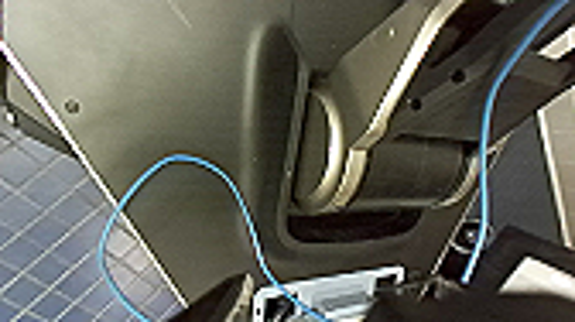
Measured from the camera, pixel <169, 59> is 26.2 centimetres away.
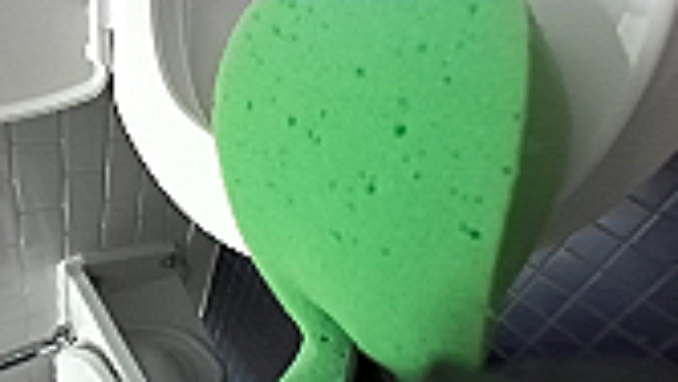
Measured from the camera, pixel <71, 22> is 36.4 centimetres away.
